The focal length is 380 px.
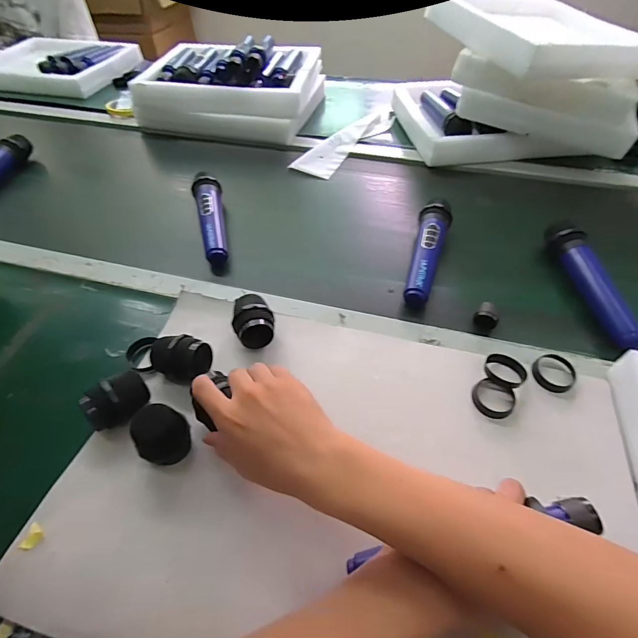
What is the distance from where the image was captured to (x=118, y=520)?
33.6cm

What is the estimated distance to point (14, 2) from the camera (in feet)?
4.064

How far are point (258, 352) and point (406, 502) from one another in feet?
0.828

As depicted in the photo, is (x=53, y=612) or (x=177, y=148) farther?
(x=177, y=148)

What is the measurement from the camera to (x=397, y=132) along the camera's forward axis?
32.11 inches

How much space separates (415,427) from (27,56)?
4.969 ft

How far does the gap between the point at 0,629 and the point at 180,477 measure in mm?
160

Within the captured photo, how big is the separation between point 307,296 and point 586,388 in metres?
0.384

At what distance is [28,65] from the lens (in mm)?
1127

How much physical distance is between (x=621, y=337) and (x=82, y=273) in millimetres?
694

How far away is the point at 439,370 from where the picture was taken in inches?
16.59

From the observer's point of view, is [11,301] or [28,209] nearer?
[11,301]

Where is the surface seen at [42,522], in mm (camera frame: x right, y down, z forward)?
(-240, 177, 330)

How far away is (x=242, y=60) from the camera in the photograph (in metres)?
0.765

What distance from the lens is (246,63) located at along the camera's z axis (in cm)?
76.8

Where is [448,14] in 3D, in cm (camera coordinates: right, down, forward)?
(24.5, -57.5, 71.6)

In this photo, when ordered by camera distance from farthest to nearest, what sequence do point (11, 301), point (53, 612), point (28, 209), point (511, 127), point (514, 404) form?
point (28, 209) → point (511, 127) → point (11, 301) → point (514, 404) → point (53, 612)

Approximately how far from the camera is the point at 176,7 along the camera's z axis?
2136 mm

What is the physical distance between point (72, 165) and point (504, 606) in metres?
1.444

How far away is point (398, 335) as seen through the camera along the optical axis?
462 mm

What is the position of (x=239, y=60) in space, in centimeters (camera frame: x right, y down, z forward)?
(-15.9, -52.3, 76.5)

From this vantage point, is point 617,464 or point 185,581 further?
point 617,464

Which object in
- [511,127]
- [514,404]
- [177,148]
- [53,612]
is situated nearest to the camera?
[53,612]
